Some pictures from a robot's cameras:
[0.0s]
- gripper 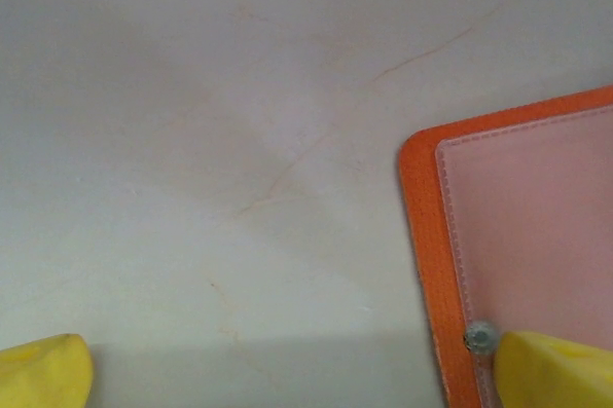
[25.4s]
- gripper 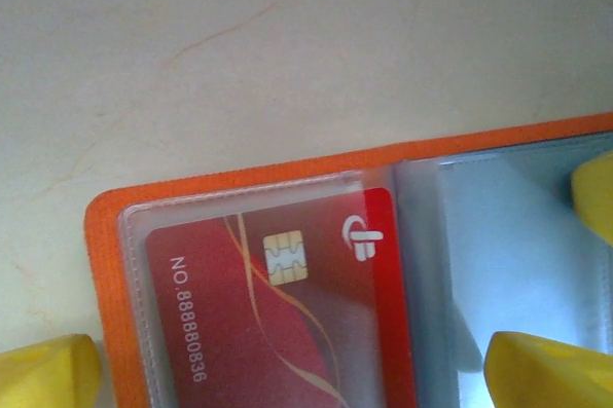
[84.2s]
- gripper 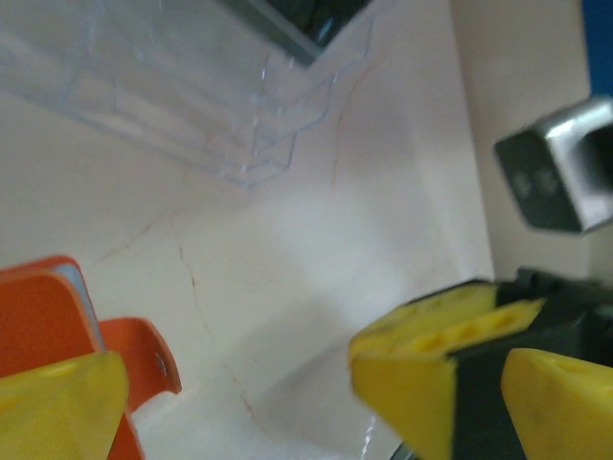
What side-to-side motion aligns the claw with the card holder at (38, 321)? left 9.1 cm
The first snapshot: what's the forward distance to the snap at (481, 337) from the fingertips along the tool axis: 0.5 cm
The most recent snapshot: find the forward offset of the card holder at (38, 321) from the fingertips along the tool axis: 2.8 cm
